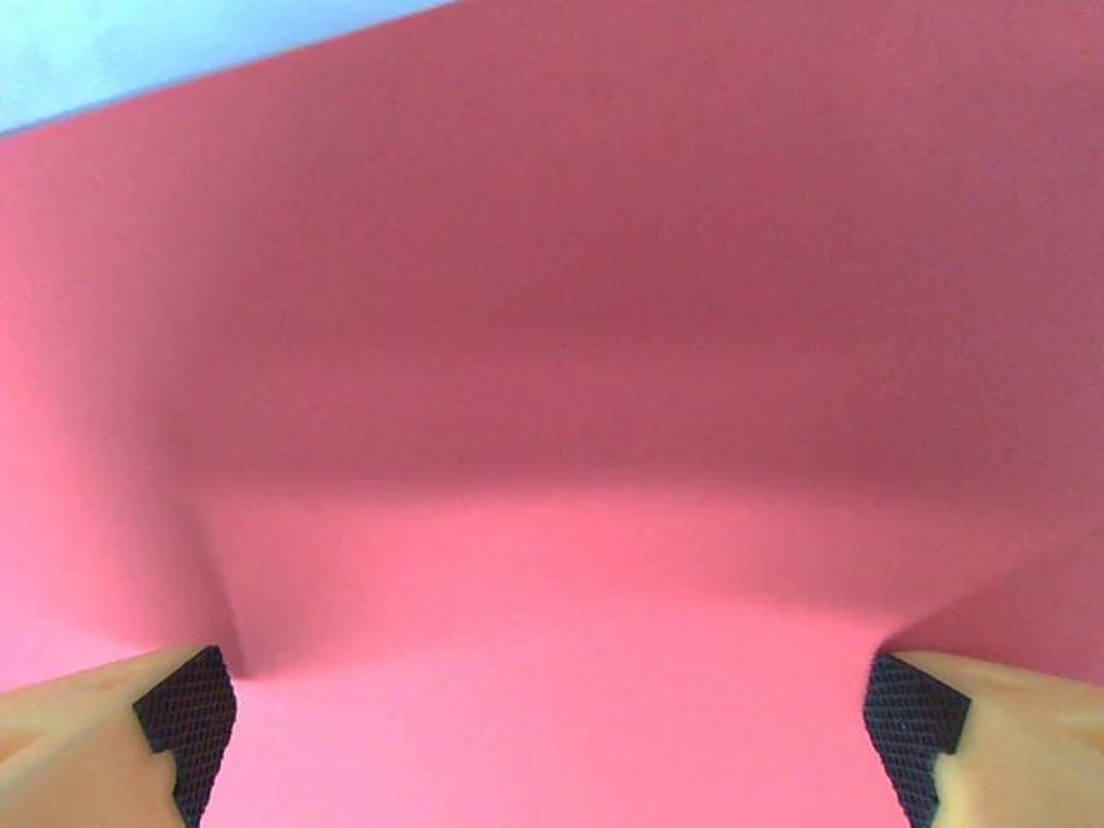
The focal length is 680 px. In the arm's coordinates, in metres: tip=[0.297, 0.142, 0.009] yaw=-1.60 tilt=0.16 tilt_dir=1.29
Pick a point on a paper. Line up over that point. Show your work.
Paper: at (552, 433)
Where the gripper would land: (559, 663)
Offset right in the image: about 0.000 m
Offset up in the image: about 0.036 m
Image right, in the arm's axes = (cos(yaw), sin(yaw)) = (cos(-1.60), sin(-1.60)) = (-0.029, -1.000)
Image up, in the arm's axes = (-sin(yaw), cos(yaw)) = (1.000, -0.029)
Move = offset right * image right + offset up * image up = 0.000 * (-0.029, -1.000) + 0.036 * (1.000, -0.029) = (0.036, -0.001) m
Target = tip + move = (0.297, 0.142) + (0.036, -0.001) = (0.333, 0.141) m
Distance to move = sqrt(0.036^2 + (-0.001)^2) = 0.036 m
Lined up before the move (within 0.02 m)? 0.036 >= 0.02, so no
